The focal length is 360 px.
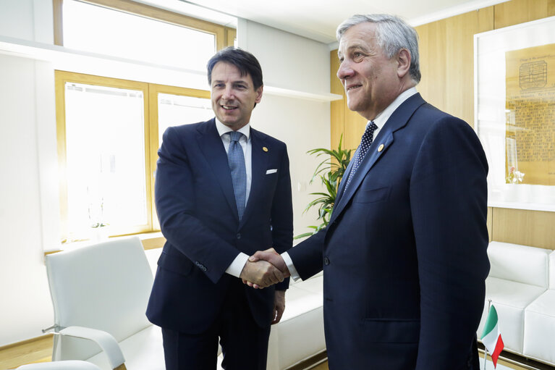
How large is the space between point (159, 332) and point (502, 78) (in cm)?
376

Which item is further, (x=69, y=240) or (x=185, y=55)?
(x=185, y=55)

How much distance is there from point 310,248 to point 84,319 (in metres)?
1.16

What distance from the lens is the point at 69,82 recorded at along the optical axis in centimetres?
325

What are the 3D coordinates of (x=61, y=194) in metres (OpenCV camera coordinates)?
(-1.91, 0.08, 3.20)

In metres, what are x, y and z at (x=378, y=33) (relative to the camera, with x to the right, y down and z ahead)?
(0.30, -0.45, 1.07)

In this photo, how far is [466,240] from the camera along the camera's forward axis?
0.83 m

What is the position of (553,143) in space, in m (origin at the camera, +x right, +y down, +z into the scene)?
(2.51, -0.38, 3.29)

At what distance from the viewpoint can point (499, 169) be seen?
3.62 metres

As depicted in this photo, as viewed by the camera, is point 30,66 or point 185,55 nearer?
point 30,66

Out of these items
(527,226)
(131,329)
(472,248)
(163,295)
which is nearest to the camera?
(472,248)

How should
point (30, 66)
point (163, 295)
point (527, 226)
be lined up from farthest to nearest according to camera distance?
point (527, 226) → point (30, 66) → point (163, 295)

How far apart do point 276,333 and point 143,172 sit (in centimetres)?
228

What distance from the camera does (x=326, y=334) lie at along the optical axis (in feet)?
3.67

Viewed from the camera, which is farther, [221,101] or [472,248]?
[221,101]

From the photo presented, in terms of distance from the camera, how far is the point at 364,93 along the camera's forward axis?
3.60ft

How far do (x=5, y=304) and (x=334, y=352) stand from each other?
295 centimetres

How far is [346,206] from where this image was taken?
1.02m

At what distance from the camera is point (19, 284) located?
9.59 feet

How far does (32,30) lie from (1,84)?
19.9 inches

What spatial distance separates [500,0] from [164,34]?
3.38 m

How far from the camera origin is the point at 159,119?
12.6ft

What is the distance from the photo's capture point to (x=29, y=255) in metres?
2.98
